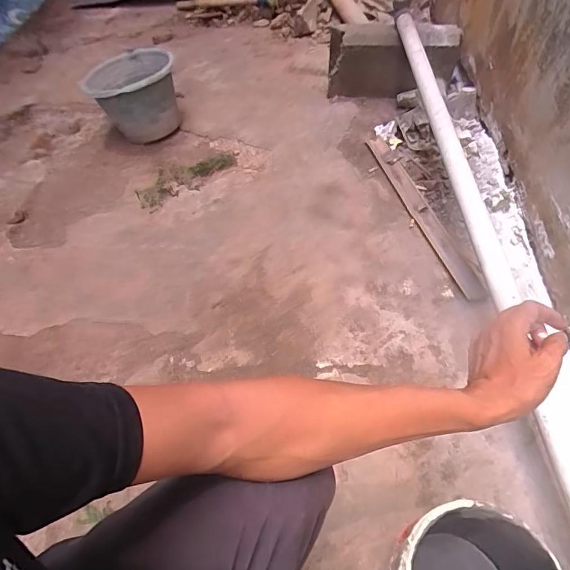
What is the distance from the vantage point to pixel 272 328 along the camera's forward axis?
88.0cm

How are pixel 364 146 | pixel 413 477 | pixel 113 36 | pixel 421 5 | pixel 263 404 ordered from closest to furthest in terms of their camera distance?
pixel 263 404, pixel 413 477, pixel 364 146, pixel 421 5, pixel 113 36

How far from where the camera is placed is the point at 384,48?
1.22 meters

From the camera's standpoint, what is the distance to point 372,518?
25.51 inches

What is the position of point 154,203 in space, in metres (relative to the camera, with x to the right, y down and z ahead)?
(-0.345, -0.215, 1.114)

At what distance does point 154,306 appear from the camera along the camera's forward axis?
0.92m

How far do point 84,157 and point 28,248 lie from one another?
35.3cm

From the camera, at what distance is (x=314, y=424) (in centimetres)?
35.0

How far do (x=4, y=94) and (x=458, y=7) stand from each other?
1545 mm

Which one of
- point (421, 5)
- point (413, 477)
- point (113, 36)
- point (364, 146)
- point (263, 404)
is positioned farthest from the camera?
point (113, 36)

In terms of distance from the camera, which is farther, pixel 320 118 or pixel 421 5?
pixel 421 5

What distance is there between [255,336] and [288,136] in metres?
0.69

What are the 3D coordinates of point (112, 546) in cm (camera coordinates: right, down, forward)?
(-15.4, 23.3, 37.6)

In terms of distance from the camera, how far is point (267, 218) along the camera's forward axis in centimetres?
105.6

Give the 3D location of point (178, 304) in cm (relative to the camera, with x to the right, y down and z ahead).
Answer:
(-23.1, 4.2, 91.6)

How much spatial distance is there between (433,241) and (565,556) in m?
0.64

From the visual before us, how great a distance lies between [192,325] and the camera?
2.907 ft

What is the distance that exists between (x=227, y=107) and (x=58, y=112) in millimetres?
543

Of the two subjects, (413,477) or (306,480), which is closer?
(306,480)

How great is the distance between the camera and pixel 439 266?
960mm

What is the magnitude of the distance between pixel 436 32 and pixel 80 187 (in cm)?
111.4

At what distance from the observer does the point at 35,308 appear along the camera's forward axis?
948 millimetres
